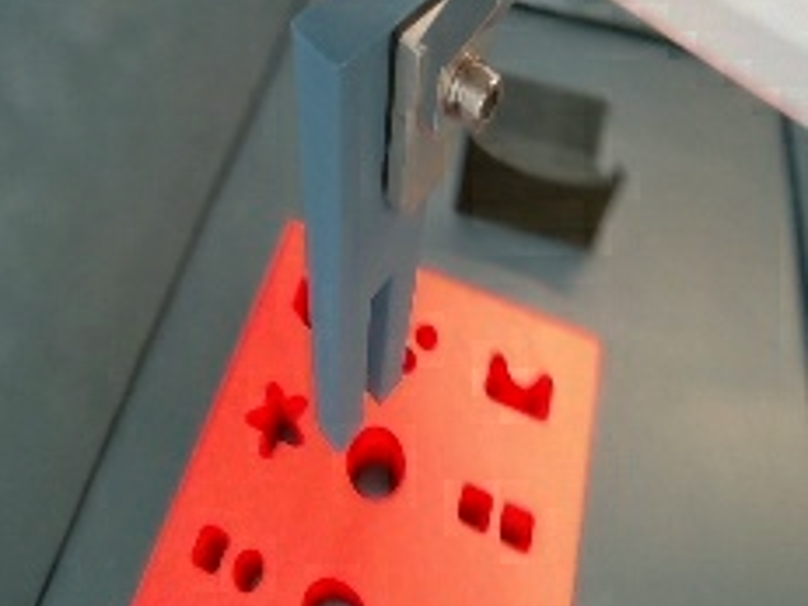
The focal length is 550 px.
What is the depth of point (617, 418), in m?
0.40
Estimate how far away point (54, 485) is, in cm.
36.7
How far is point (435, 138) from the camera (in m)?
0.13
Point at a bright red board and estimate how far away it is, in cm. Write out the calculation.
Location: (484, 439)
Edge pixels: (201, 437), (573, 580)
Size in pixels = sqrt((573 - 201)^2 + (580 - 437)^2) = 399 px
Physical size: about 23.0 cm
Depth = focal length * physical size / size in pixels = 550 * 23.0 / 399 = 31.7 cm
